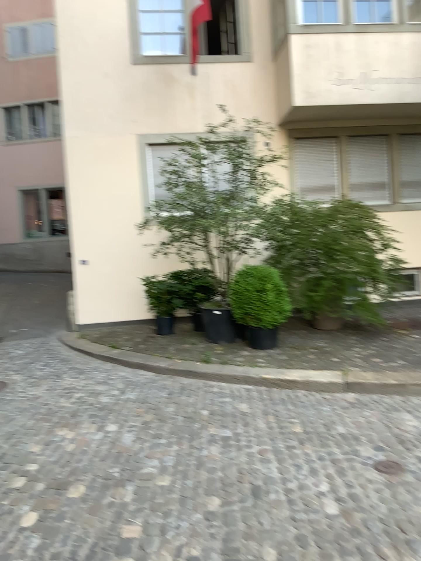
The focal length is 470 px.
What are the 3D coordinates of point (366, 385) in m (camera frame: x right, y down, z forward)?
(1.52, 1.05, 4.59)

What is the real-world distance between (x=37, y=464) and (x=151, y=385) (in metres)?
1.77

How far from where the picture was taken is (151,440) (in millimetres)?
3516

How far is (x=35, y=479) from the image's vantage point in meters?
3.01

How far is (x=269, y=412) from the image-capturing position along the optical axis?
13.1ft

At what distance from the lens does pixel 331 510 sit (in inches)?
98.3

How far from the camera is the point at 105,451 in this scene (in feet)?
11.0

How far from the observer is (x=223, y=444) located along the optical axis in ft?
11.1

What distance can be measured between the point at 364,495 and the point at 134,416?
207 cm

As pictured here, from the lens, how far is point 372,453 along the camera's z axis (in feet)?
10.3

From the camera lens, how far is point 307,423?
373 centimetres

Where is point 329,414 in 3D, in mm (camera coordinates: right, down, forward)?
(980, 1129, 3908)

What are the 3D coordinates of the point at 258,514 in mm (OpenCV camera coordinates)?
(253, 1260, 2500)

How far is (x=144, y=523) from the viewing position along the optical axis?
8.14 feet
